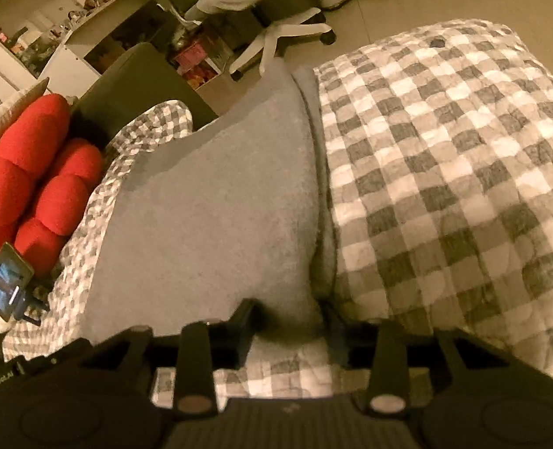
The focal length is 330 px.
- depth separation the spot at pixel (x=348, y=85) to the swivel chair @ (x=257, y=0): 755 mm
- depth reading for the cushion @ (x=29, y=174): 481 mm
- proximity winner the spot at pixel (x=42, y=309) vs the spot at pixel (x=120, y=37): the spot at pixel (x=42, y=309)
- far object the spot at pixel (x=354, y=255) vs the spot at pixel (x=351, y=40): the spot at pixel (x=351, y=40)
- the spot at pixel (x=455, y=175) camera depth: 165 mm
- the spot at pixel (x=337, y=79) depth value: 281 mm
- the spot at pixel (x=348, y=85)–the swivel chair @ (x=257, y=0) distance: 1056 mm
